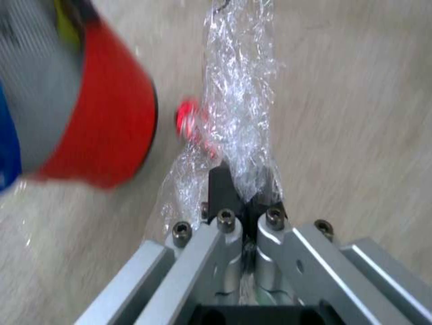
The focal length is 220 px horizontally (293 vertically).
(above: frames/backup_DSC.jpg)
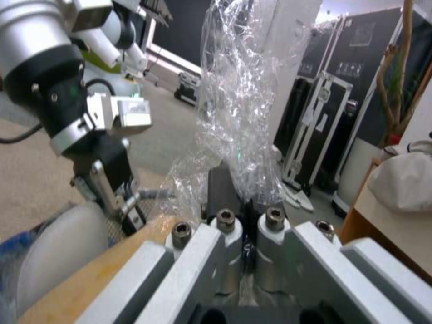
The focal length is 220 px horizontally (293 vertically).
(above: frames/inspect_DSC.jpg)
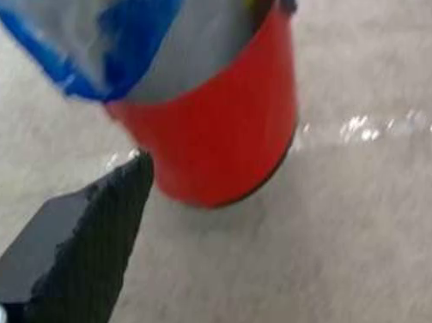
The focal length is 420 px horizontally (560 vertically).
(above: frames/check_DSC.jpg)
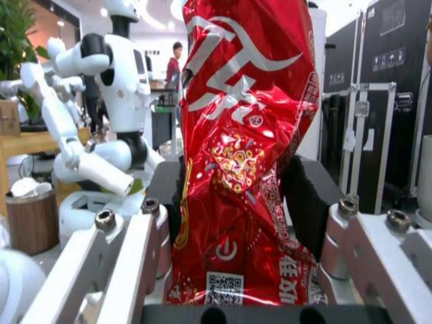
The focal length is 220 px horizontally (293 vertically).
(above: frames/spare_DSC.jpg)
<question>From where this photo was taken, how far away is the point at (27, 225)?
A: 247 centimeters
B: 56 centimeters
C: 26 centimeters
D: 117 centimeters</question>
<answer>D</answer>
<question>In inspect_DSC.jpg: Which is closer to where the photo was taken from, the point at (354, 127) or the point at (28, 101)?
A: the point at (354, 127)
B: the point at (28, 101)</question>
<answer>B</answer>
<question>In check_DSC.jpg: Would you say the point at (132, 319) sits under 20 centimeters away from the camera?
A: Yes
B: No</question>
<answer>B</answer>
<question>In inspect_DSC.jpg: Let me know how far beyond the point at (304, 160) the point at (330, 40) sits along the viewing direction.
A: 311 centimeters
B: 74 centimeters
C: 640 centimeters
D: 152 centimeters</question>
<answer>B</answer>
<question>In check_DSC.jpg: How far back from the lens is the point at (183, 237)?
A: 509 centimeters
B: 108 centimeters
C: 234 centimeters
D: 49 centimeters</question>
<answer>D</answer>
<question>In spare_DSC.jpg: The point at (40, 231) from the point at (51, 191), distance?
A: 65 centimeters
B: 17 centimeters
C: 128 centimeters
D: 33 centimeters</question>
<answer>B</answer>
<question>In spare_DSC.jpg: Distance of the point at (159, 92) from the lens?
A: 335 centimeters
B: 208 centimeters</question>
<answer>B</answer>
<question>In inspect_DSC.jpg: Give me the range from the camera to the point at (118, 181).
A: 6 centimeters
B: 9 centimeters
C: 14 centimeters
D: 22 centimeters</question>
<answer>D</answer>
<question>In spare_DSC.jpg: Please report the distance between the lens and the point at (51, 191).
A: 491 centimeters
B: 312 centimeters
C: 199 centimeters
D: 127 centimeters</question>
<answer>D</answer>
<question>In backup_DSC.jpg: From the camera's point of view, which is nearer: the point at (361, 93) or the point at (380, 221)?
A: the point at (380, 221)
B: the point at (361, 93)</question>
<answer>A</answer>
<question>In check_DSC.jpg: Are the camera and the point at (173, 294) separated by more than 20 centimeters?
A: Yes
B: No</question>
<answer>A</answer>
